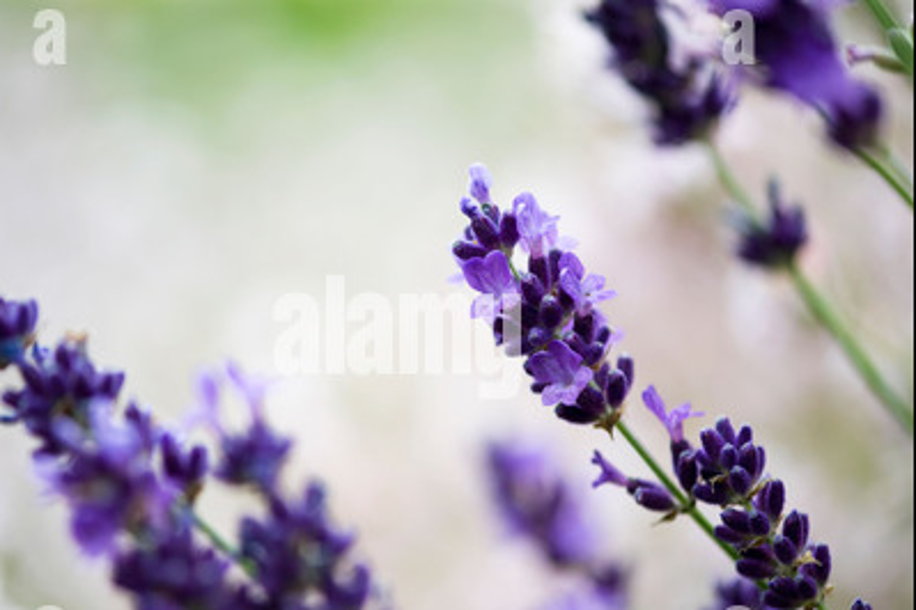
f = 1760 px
Tell me the width of the lavender flower spike @ x=545, y=308 in the real world. Report lengths in inches. Reply in plain English.
Close to 0.6 inches.
Give an estimate of the overall length of the lavender flower spike @ x=545, y=308. Report lengths in inches. Reply in plain English.
Looks like 1.4 inches.
